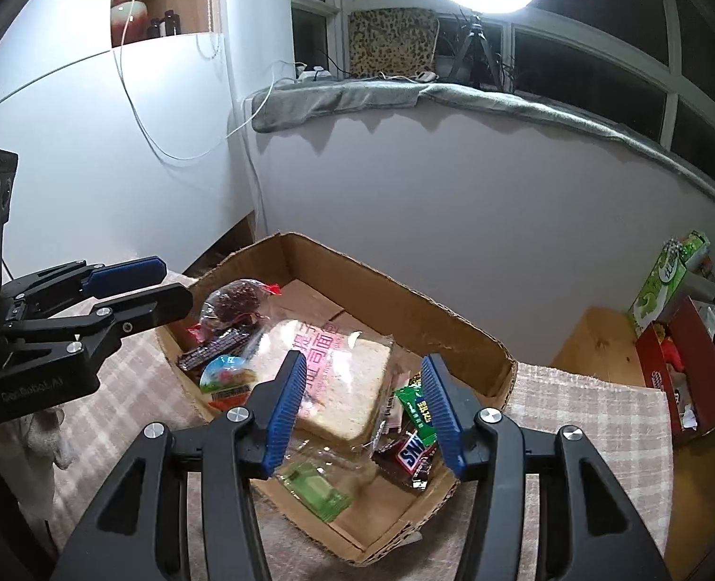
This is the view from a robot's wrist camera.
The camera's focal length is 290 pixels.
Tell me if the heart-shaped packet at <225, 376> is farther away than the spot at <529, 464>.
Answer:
yes
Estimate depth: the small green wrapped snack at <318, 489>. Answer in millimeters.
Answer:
164 mm
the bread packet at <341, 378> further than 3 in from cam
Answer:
yes
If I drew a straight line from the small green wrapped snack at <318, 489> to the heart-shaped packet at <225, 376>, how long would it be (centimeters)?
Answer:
9.9 cm
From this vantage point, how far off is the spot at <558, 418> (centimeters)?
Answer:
18.9 cm
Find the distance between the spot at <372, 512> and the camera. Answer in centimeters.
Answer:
15.3 cm
